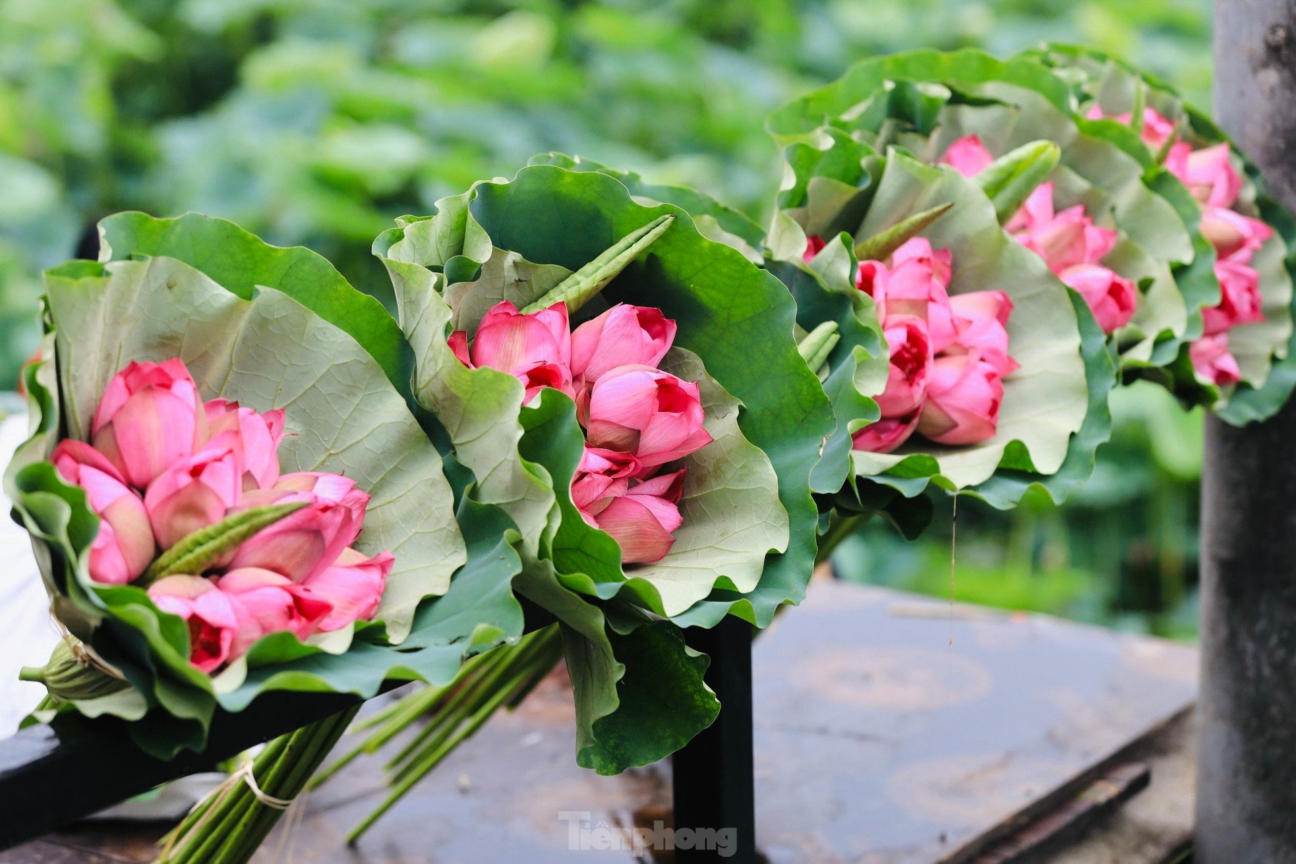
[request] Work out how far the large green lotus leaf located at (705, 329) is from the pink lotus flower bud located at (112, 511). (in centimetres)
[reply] Around 43.7 centimetres, point to point.
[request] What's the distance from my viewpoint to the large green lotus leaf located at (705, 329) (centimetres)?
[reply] That's 129.4 centimetres.
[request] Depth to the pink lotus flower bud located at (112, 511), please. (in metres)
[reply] Around 1.064 metres.
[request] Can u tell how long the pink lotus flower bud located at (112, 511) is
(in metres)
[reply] Somewhere around 0.087 metres.
